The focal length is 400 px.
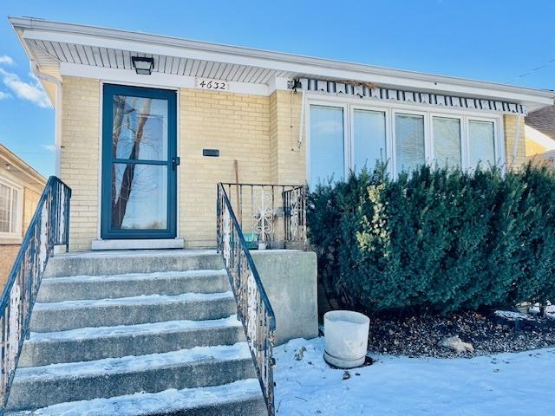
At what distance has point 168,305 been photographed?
3.34 meters

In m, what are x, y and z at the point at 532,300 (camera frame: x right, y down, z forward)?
(3.35, 1.21, 5.20)

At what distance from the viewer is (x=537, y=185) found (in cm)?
515

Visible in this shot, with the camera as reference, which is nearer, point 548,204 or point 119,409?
point 119,409

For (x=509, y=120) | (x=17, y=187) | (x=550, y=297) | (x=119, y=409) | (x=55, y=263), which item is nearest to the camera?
(x=119, y=409)

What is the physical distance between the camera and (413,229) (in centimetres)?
443

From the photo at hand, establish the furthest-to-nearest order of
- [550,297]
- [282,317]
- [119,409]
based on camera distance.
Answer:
[550,297], [282,317], [119,409]

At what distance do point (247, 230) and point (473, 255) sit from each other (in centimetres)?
297

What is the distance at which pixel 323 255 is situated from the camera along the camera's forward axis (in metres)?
5.16

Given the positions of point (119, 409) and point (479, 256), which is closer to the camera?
point (119, 409)

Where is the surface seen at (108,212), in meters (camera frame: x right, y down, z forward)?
(-2.26, 0.06, 5.29)

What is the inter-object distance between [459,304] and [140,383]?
3722 millimetres

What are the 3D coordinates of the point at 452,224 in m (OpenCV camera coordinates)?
(2.05, 0.20, 4.63)

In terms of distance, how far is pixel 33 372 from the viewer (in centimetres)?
265

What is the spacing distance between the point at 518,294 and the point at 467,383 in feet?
7.07

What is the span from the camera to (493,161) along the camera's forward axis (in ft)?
23.6

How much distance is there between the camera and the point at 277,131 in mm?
5781

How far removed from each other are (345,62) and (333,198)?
205 centimetres

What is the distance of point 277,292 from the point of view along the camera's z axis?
14.5ft

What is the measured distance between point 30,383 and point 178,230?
122 inches

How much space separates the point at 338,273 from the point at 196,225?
2109 mm

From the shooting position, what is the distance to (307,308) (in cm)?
450

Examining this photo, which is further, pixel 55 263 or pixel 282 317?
pixel 282 317
